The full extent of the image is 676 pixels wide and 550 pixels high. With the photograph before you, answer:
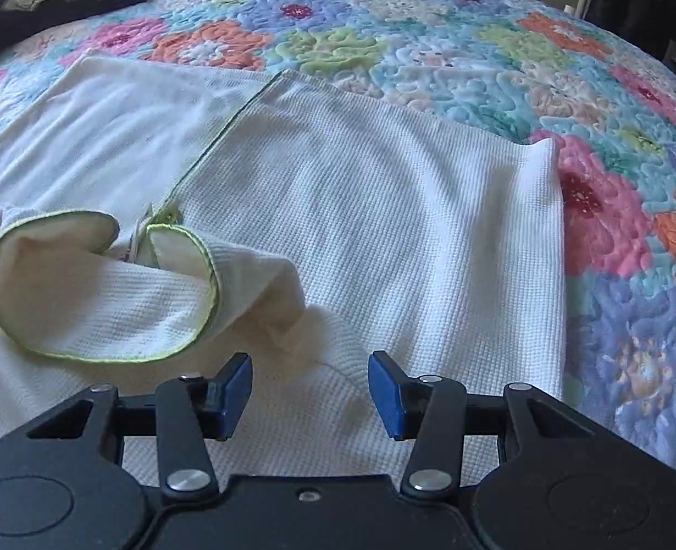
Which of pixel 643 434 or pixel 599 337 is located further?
pixel 599 337

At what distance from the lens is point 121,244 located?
239 millimetres

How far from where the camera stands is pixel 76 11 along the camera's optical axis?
506 millimetres

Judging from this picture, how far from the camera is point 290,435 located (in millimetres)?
180

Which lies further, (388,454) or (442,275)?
(442,275)

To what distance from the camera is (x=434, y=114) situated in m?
0.340

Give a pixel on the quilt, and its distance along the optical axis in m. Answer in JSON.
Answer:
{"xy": [424, 26], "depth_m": 0.471}

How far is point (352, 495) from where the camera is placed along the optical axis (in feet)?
0.183

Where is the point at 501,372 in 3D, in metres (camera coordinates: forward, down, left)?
(0.205, 0.052, -0.089)

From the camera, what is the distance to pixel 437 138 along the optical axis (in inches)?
12.31

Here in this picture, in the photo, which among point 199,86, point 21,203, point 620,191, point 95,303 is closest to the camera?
point 95,303

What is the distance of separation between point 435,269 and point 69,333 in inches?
8.31

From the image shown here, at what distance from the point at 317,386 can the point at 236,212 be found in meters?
0.127

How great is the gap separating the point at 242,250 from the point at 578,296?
0.211 metres

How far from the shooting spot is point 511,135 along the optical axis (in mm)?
328

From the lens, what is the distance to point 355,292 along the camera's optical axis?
9.07 inches

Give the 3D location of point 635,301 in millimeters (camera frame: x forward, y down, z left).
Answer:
(233, 19, -210)

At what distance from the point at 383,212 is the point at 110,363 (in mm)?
185
